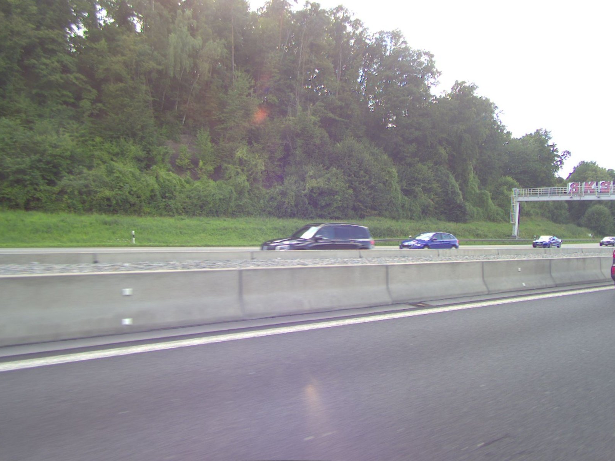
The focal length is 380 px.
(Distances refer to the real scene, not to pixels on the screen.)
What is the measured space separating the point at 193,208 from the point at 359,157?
28863mm

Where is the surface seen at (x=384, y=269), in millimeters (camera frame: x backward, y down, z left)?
(-8484, 835, -1704)

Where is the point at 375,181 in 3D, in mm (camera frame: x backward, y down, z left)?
(-59568, -7360, -10590)

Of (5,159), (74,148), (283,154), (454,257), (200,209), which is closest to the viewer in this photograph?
(454,257)

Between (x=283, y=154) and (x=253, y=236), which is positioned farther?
(x=283, y=154)

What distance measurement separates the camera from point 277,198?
5032 cm

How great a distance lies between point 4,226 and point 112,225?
7.19 meters

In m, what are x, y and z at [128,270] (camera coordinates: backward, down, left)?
(-6.47, 0.67, 3.14)

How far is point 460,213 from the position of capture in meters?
71.9

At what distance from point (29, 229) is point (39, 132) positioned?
14332 millimetres

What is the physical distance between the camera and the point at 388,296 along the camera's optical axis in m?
8.37

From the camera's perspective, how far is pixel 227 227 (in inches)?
1438

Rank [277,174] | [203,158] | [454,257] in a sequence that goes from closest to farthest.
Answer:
[454,257]
[203,158]
[277,174]

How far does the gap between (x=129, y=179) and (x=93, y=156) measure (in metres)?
4.93

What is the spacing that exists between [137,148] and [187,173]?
20.5 feet

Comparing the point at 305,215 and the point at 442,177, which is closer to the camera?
the point at 305,215

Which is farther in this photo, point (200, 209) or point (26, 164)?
point (200, 209)

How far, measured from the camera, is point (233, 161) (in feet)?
181

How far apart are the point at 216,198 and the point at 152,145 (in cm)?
1080

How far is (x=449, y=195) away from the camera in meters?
72.0

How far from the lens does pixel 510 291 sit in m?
10.4

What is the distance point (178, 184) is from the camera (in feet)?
147

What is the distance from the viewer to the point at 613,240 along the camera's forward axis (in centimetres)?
901
